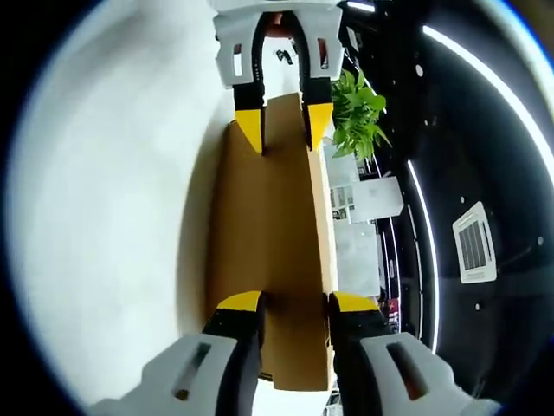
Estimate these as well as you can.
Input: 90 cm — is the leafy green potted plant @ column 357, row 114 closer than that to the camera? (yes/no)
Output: Yes
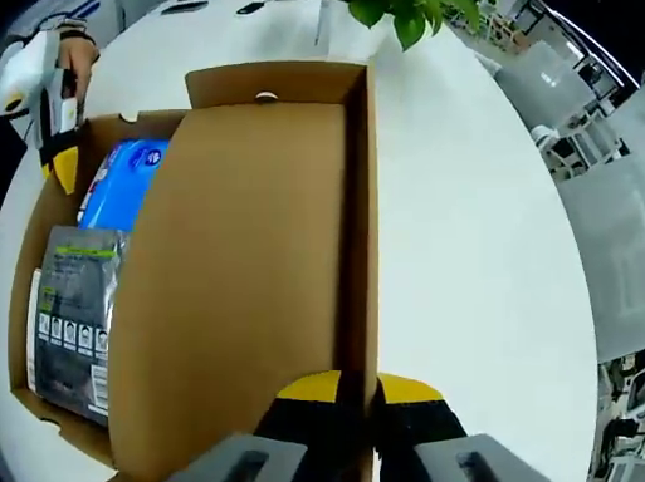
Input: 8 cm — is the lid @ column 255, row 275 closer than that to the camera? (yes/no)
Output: No
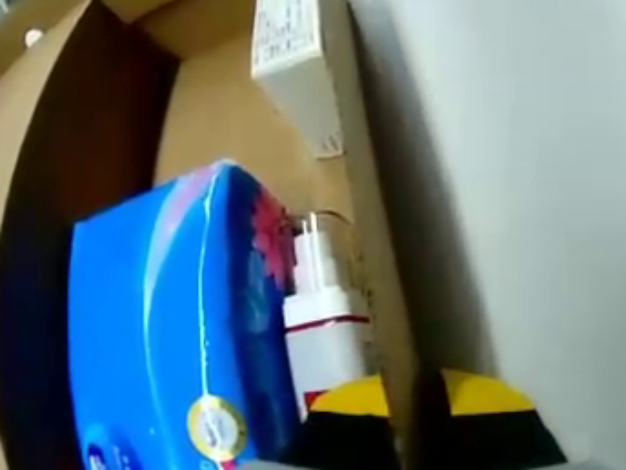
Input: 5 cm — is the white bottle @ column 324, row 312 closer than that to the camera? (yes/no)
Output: No
